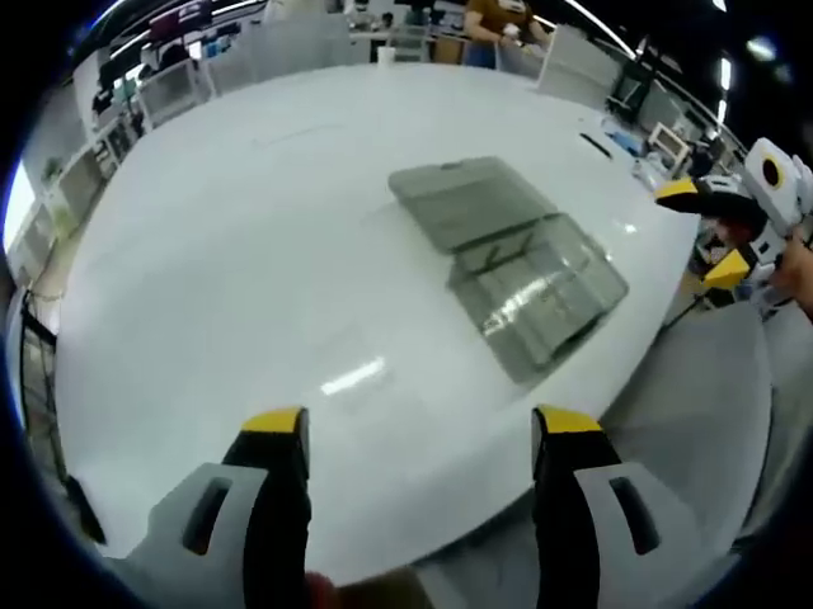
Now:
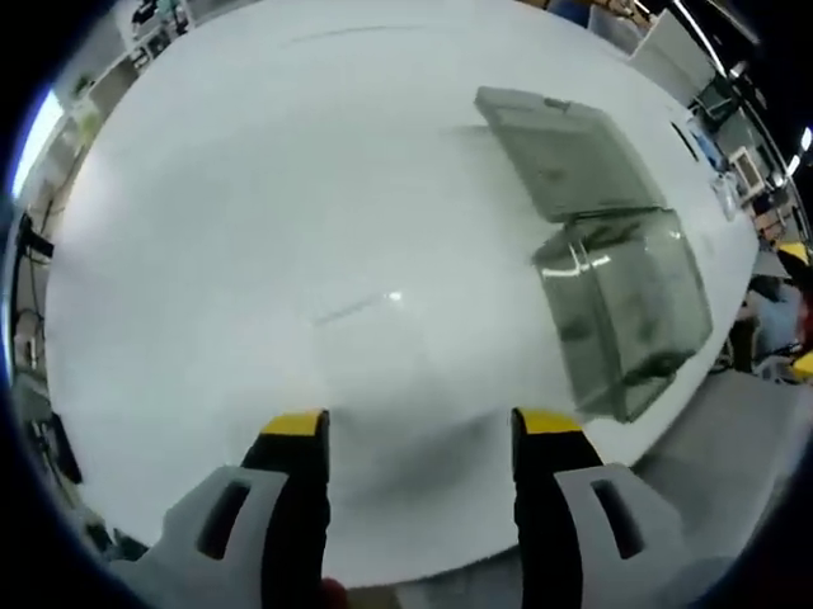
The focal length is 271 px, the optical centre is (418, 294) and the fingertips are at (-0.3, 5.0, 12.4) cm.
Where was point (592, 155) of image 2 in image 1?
[488, 194]
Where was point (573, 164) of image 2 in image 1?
[469, 207]
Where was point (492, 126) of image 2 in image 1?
[400, 200]
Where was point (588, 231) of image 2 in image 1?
[484, 254]
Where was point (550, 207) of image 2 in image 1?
[446, 246]
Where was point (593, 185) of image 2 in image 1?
[485, 219]
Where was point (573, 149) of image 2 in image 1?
[471, 195]
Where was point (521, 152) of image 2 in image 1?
[421, 215]
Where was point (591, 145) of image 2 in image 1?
[487, 187]
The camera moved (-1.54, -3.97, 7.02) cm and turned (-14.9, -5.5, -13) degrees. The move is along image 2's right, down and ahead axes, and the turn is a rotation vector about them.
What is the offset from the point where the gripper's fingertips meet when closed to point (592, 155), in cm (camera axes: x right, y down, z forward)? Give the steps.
Same point in image 1: (488, 194)
Lens distortion: too large to triangulate
Depth: about 18.0 cm
Right of the camera: about 15.5 cm
Down from the camera: about -12.4 cm
From the fingertips = (right, down, depth) - fingertips = (15.5, -12.4, 18.0) - (-0.3, 5.0, 12.4) = (15.8, -17.4, 5.6) cm
Between the fingers? no
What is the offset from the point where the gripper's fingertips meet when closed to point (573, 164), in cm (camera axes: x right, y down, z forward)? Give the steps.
Same point in image 1: (469, 207)
Lens distortion: too large to triangulate
Depth: about 16.5 cm
Right of the camera: about 11.9 cm
Down from the camera: about -10.0 cm
From the fingertips = (right, down, depth) - fingertips = (11.9, -10.0, 16.5) - (-0.3, 5.0, 12.4) = (12.2, -15.0, 4.1) cm
Between the fingers? no
